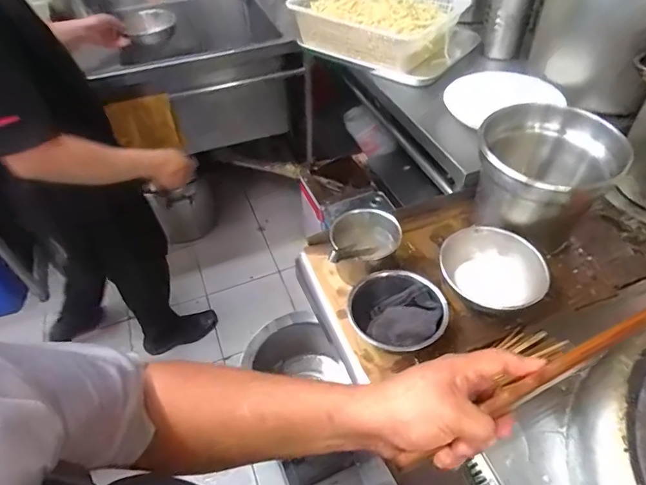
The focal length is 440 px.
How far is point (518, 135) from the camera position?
0.814 m

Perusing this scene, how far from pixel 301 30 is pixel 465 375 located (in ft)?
3.802

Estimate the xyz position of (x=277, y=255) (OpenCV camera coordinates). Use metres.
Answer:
(-0.185, 0.051, 1.795)

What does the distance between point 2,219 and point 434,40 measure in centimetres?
150.7

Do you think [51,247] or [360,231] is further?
[51,247]

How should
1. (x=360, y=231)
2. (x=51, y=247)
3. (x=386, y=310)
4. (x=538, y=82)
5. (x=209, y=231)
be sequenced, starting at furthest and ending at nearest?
(x=209, y=231) > (x=51, y=247) > (x=538, y=82) > (x=360, y=231) > (x=386, y=310)

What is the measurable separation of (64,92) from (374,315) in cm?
88.9

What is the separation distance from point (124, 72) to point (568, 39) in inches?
44.98

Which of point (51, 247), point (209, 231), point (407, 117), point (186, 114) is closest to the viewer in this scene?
point (407, 117)

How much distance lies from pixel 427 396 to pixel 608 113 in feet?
3.227

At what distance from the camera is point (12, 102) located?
0.898 meters

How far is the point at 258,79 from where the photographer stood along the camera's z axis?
1.437 meters

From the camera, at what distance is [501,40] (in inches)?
47.08

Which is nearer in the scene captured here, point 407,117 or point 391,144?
point 407,117

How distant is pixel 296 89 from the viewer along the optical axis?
1.529 m

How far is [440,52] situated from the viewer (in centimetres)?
119.0

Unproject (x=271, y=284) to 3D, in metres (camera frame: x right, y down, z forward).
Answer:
(-0.209, 0.170, 1.777)

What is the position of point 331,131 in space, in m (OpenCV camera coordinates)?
(0.036, -0.462, 1.849)

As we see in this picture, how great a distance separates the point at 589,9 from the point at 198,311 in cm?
149.5

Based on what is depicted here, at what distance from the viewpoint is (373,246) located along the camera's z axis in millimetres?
793

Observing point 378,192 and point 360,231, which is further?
point 378,192

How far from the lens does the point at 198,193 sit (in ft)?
5.691

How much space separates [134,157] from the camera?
3.045 ft
